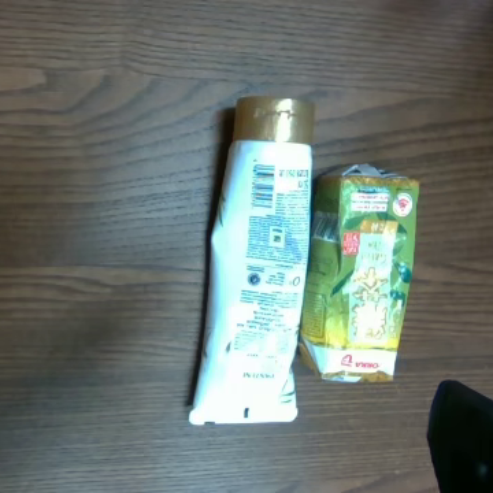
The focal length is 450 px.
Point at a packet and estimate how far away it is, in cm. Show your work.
Location: (362, 244)
Edge pixels: (308, 268), (412, 279)
Size in pixels = sqrt((412 - 308)^2 + (279 - 268)^2) = 105 px
Actual size ≈ 6.4 cm
Depth = focal length * actual size / size in pixels = 450 * 6.4 / 105 = 27.4 cm
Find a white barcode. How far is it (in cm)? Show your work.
Location: (264, 171)
Edge pixels: (261, 207), (264, 165)
Size in pixels = sqrt((264 - 261)^2 + (207 - 165)^2) = 42 px
Actual size ≈ 2.5 cm
Depth = focal length * actual size / size in pixels = 450 * 2.5 / 42 = 26.8 cm
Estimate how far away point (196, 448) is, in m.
0.307
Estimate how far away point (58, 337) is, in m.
0.285
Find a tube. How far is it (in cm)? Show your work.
Location: (244, 395)
Edge pixels: (242, 421), (266, 98)
Size in pixels = sqrt((266 - 242)^2 + (421 - 98)^2) = 324 px
Actual size ≈ 20.4 cm
Depth = focal length * actual size / size in pixels = 450 * 20.4 / 324 = 28.3 cm
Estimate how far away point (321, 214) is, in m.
0.276
